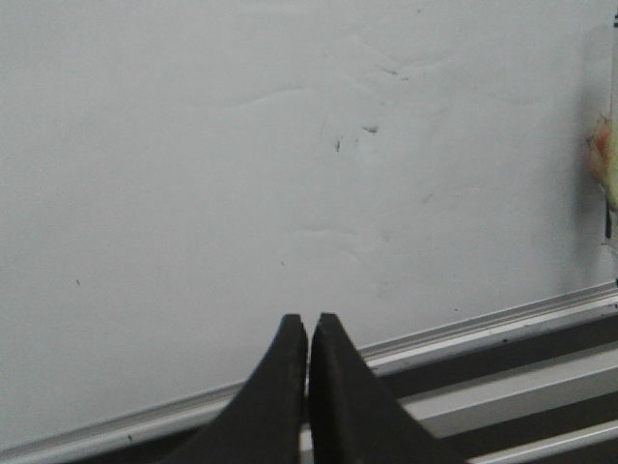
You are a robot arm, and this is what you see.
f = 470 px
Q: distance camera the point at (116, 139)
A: approximately 230 mm
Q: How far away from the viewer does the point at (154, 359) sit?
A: approximately 277 mm
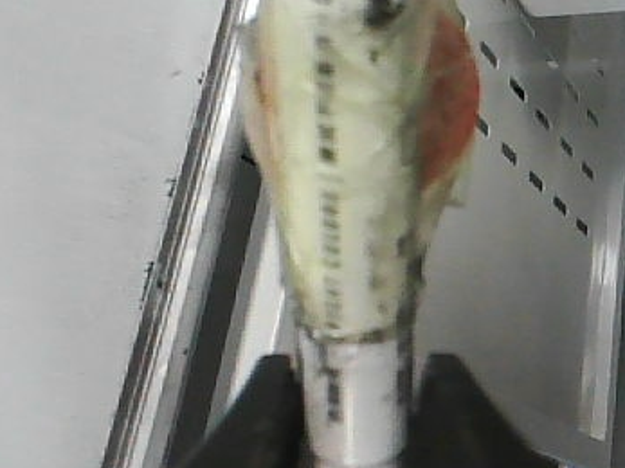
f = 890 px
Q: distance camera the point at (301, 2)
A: approximately 86 mm
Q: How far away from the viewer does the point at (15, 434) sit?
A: approximately 215 mm
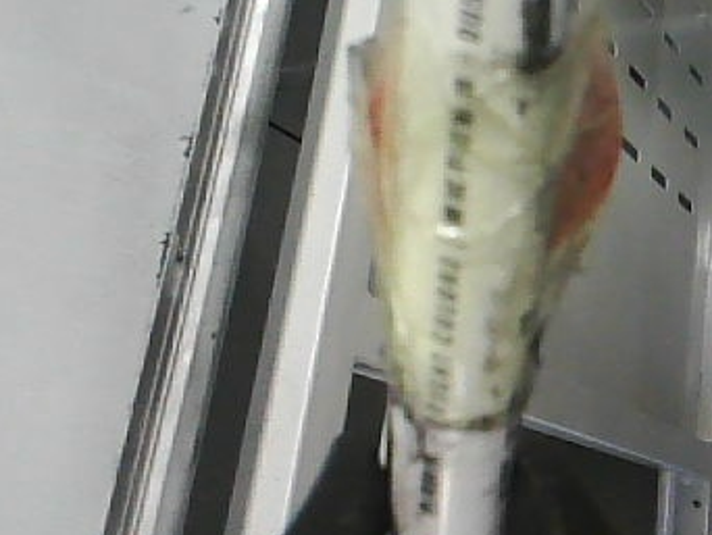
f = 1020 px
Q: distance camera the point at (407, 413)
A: approximately 105 mm
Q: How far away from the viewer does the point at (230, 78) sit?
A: approximately 257 mm
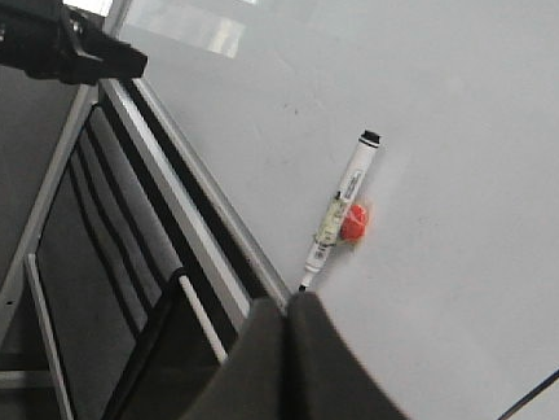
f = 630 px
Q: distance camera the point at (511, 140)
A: approximately 387 mm
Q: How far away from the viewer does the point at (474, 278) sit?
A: approximately 395 mm
